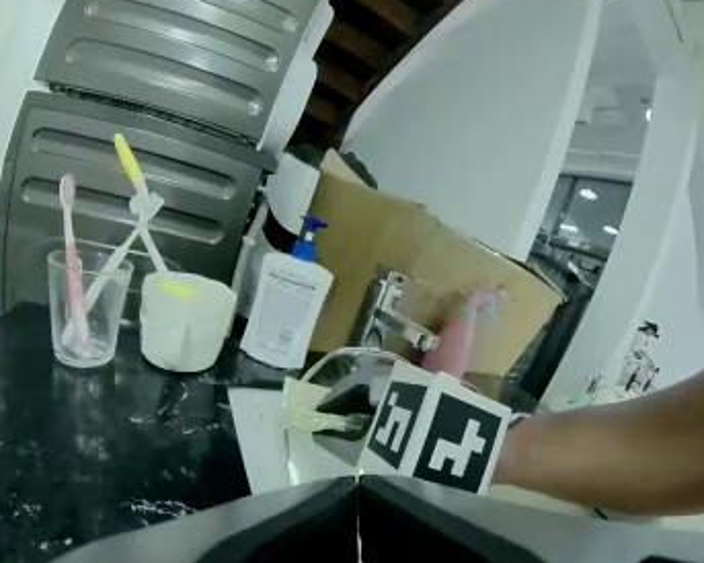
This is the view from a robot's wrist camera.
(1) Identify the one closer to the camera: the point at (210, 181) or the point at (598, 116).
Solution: The point at (210, 181), it seems.
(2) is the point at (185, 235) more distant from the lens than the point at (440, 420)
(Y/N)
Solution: Y
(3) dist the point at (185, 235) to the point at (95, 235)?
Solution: I'd say 7.1 inches.
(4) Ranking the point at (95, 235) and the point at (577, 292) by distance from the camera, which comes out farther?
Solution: The point at (577, 292), I'd say.
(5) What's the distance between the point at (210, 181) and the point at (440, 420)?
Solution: I'd say 24.1 inches.
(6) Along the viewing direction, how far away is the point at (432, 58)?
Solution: Maybe 65.2 inches.
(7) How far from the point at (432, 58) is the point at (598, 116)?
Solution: About 190.4 inches, straight-line.
